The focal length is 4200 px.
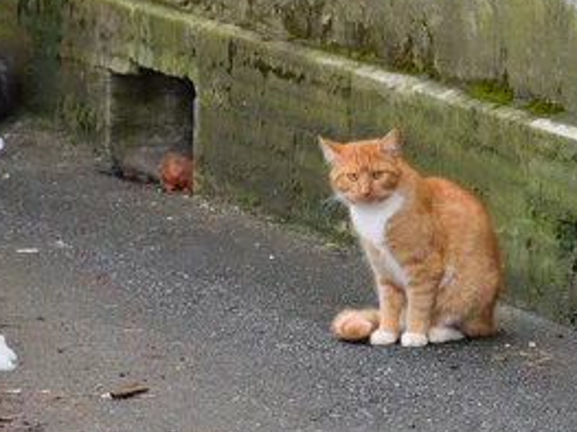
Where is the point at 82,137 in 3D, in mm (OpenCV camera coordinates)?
(-838, -321, 17039)

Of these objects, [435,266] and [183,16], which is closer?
[435,266]

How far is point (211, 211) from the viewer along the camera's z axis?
15.0 m

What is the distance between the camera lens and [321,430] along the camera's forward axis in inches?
405

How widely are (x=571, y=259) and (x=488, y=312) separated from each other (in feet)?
1.50

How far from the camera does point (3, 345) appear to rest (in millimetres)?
11669

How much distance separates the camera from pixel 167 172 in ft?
51.8

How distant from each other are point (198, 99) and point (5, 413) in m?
4.89

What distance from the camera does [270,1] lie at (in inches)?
579

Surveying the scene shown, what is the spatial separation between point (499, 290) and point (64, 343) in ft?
4.04

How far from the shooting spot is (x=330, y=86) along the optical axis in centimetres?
1385

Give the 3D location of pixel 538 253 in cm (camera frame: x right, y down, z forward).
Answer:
(73, 11, 1230)

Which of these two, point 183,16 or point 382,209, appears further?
point 183,16

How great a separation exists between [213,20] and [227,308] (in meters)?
2.92

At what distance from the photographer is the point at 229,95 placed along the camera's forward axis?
1499 centimetres

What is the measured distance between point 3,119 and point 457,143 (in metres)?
5.27

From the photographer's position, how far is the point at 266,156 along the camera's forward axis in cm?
1464

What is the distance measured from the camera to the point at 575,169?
11.9 metres

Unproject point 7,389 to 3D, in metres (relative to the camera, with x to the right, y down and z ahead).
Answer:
(-0.73, 0.45, 10.95)

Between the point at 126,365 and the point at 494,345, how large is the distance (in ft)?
3.49
